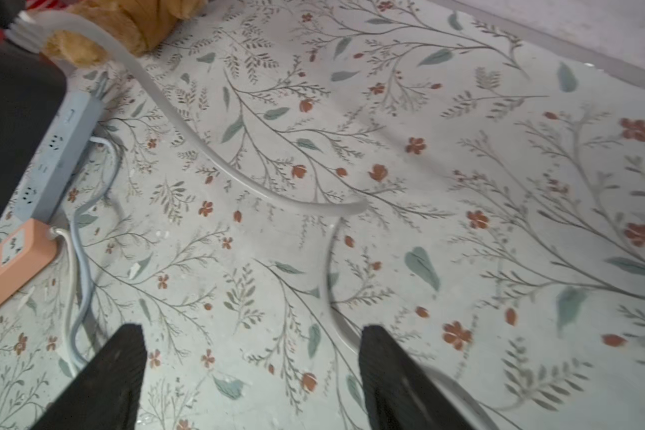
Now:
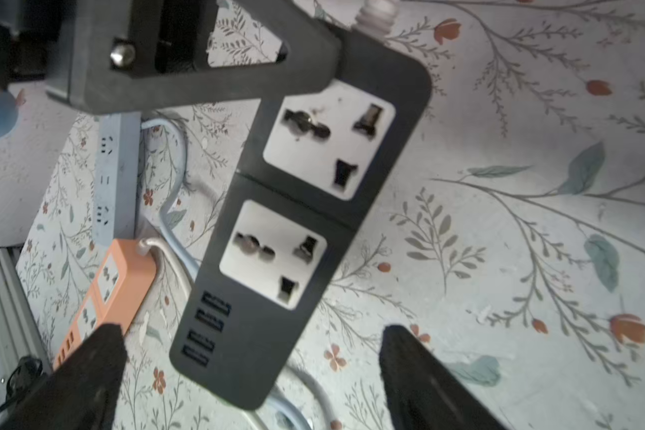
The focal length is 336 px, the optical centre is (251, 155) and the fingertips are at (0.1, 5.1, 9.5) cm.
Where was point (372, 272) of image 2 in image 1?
[199, 307]
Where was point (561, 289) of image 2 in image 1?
[289, 350]
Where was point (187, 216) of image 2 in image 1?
[96, 222]
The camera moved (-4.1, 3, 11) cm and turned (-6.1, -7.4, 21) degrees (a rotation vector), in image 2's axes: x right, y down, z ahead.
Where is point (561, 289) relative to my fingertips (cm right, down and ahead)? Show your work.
In image 1: (289, 350)
Lens distortion: small
Without the rotation = (289, 350) rotated by (6.1, 7.4, -21) degrees = (391, 278)
Parallax in x = 391 - 561 = -170 px
Pixels from centre = 391 - 251 = 140 px
Depth = (focal length * move right - pixels from centre * move ahead) / parallax = (336 * (-4.1) - 140 * 11) / (-170) = (-1377.6 - 1540) / (-170) = -2917.6 / (-170) = 17.2 cm
Right of the camera ≈ 15.9 cm
Down from the camera ≈ 6.4 cm
From the fingertips = (right, down, depth) - fingertips = (15.9, 6.4, 17.2) - (0.1, 5.1, 9.5) = (15.8, 1.3, 7.7) cm
Between the fingers? no
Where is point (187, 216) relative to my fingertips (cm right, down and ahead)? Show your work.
In image 1: (96, 222)
Lens distortion: small, but non-square pixels can throw off triangulation
Depth ≈ 32.9 cm
Right of the camera ≈ -6.3 cm
Down from the camera ≈ 5.6 cm
From the fingertips = (right, down, depth) - fingertips = (-6.3, 5.6, 32.9) - (0.1, 5.1, 9.5) = (-6.4, 0.5, 23.4) cm
Between the fingers? no
